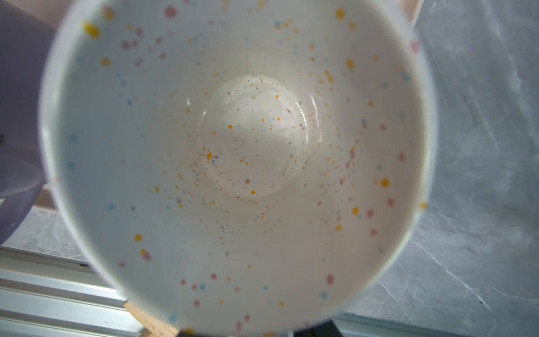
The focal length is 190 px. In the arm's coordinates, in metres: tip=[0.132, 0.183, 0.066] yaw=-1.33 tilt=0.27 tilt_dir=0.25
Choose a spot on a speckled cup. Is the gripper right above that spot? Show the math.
Speckled cup: pixel (238, 124)
Where the gripper would land: (261, 215)
Error right in the picture ≈ -0.015 m
Error up in the picture ≈ 0.066 m
Picture right, in the arm's axes = (cos(yaw), sin(yaw)) = (cos(-1.33), sin(-1.33)) = (0.238, -0.971)
Picture up, in the arm's axes = (-sin(yaw), cos(yaw)) = (0.971, 0.238)
Move = error right × picture right + error up × picture up = -0.015 × (0.238, -0.971) + 0.066 × (0.971, 0.238) = (0.061, 0.030) m
Goal = tip + move = (0.132, 0.183) + (0.061, 0.030) = (0.193, 0.213) m
Length of the move = √(0.061² + 0.030²) = 0.068 m
Lined up (within 0.02 m)? 0.068 ≥ 0.02, so no
